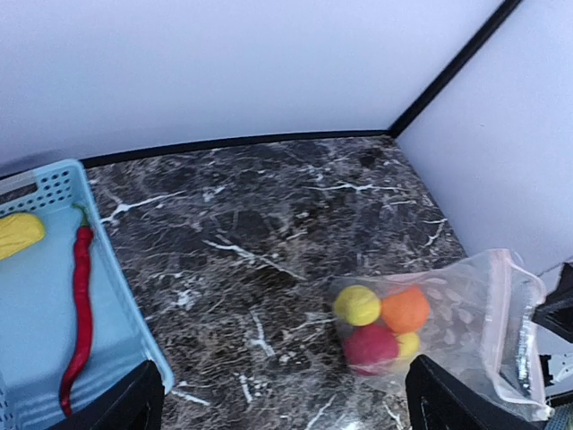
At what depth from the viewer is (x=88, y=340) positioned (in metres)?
0.29

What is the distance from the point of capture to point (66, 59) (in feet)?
0.92

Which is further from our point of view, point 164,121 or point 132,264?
point 164,121

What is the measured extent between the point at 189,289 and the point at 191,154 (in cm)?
23.9

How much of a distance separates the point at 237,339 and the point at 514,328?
33.6cm

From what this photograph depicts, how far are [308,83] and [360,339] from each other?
18.09 inches

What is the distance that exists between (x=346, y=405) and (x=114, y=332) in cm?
34.1

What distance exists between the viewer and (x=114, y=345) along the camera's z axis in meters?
0.31

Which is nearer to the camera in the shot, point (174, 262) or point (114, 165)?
point (174, 262)

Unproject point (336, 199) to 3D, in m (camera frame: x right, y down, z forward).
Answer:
(0.114, -0.034, 0.606)

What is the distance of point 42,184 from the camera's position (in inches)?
12.03

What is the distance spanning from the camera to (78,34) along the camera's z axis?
0.26 meters

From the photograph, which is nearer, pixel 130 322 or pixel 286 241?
pixel 130 322

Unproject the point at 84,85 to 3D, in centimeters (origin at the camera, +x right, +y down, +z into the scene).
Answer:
(-26.1, -17.5, 32.9)

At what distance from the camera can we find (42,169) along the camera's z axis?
0.29 meters

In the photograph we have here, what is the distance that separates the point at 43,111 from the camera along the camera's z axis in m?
0.32

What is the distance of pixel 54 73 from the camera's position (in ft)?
0.94

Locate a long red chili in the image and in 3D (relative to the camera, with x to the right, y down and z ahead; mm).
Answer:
(79, 313), at (-238, 116, 300)
